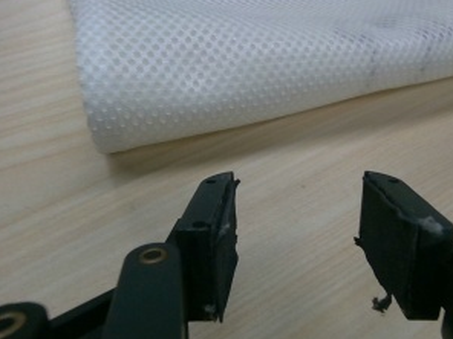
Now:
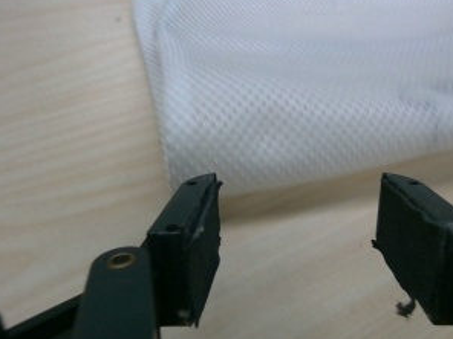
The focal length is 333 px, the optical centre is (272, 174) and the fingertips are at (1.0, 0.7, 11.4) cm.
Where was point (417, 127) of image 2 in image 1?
[353, 60]
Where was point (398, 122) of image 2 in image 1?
[333, 56]
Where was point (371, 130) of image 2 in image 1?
[304, 65]
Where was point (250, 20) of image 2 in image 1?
out of view
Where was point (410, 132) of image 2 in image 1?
[346, 65]
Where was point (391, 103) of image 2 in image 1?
[325, 36]
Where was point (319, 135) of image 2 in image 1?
[250, 72]
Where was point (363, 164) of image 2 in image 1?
[301, 105]
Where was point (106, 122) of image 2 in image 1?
[29, 76]
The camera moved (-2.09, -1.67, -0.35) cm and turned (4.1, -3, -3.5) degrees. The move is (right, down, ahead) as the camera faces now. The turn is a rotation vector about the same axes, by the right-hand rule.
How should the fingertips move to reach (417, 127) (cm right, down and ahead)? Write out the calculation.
In image 1: (353, 60)
Lens distortion: small
Corrected for the turn = (353, 60) rotated by (-4.1, 3, 3.5) degrees = (376, 90)
Disparity in x = 376 − 417 = -41 px
Pixels from centre = 376 − 272 = 104 px
Depth = (focal length × move right − pixels from centre × move ahead) ÷ disparity = (333 × (-2.09) − 104 × (-0.35)) ÷ (-41) = (-695.97 − (-36.4)) ÷ (-41) = -659.57 ÷ (-41) = 16.1 cm
Right of the camera = (x − centre x) × depth ÷ focal length = (417 − 272) × 16.1 ÷ 333 = 7.0 cm
Down from the camera = (y − centre y) × depth ÷ focal length = (127 − 174) × 16.1 ÷ 333 = -2.3 cm
From the fingertips = (right, down, depth) − fingertips = (7.0, -2.3, 16.1) − (1.0, 0.7, 11.4) = (6.0, -3.0, 4.7) cm
Would closing now pinch that exact spot? no
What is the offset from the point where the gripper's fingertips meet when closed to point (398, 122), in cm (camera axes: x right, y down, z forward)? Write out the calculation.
In image 1: (333, 56)
Lens distortion: small
Corrected for the turn = (333, 56) rotated by (-4.1, 3, 3.5) degrees = (356, 85)
Disparity in x = 356 − 398 = -42 px
Pixels from centre = 356 − 272 = 84 px
Depth = (focal length × move right − pixels from centre × move ahead) ÷ disparity = (333 × (-2.09) − 84 × (-0.35)) ÷ (-42) = (-695.97 − (-29.4)) ÷ (-42) = -666.57 ÷ (-42) = 15.9 cm
Right of the camera = (x − centre x) × depth ÷ focal length = (398 − 272) × 15.9 ÷ 333 = 6.0 cm
Down from the camera = (y − centre y) × depth ÷ focal length = (122 − 174) × 15.9 ÷ 333 = -2.5 cm
From the fingertips = (right, down, depth) − fingertips = (6.0, -2.5, 15.9) − (1.0, 0.7, 11.4) = (5.0, -3.2, 4.5) cm
Would closing now pinch that exact spot? no
